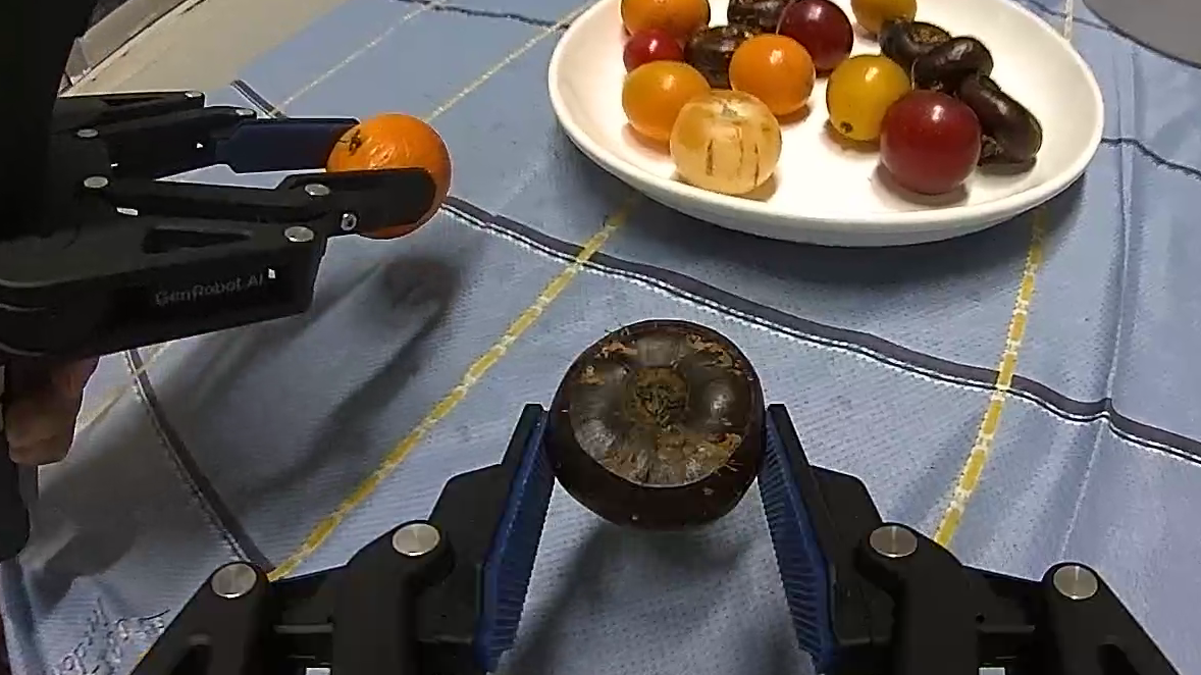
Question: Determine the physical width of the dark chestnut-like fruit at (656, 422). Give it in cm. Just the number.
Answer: 3.9

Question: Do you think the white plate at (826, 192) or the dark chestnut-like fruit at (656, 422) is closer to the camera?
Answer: dark chestnut-like fruit

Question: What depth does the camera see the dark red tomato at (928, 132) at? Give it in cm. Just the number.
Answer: 20.4

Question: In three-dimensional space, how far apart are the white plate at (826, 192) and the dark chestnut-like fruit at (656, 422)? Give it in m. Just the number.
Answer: 0.152

